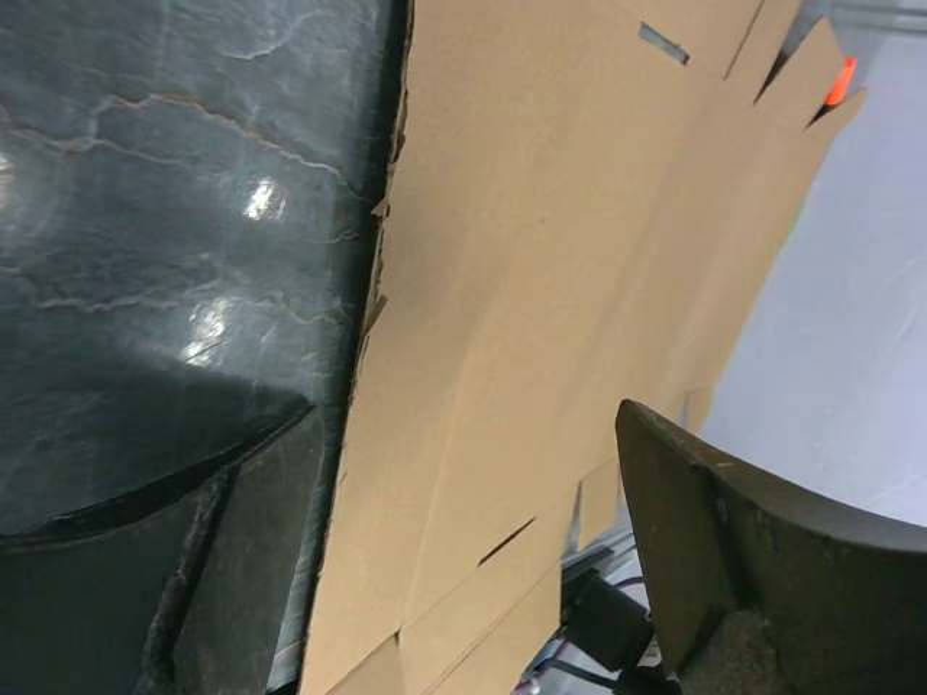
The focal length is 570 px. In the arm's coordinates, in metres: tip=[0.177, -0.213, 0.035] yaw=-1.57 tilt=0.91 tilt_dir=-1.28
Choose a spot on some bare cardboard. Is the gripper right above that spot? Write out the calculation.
Bare cardboard: pixel (606, 167)
Going straight down, the gripper lands at: (390, 377)
Error right in the image ≈ 0.118 m
Error up in the image ≈ 0.028 m
Image right, in the arm's axes = (cos(yaw), sin(yaw)) = (cos(-1.57), sin(-1.57)) = (0.001, -1.000)
Image up, in the arm's axes = (-sin(yaw), cos(yaw)) = (1.000, 0.001)
Move = error right × image right + error up × image up = 0.118 × (0.001, -1.000) + 0.028 × (1.000, 0.001) = (0.028, -0.118) m
New position = tip + move = (0.177, -0.213) + (0.028, -0.118) = (0.205, -0.331) m
Length of the move = √(0.028² + (-0.118)²) = 0.121 m
Lined up (within 0.02 m)? 0.121 ≥ 0.02, so no
